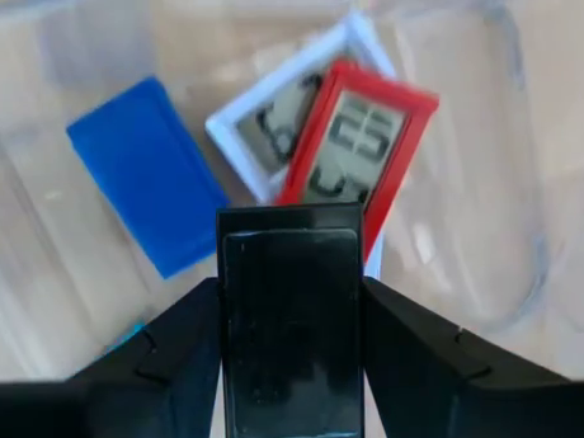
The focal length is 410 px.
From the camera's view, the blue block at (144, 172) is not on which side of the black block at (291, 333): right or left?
Right

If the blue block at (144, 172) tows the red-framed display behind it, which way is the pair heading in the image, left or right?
Left

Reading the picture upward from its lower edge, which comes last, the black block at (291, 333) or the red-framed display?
The red-framed display

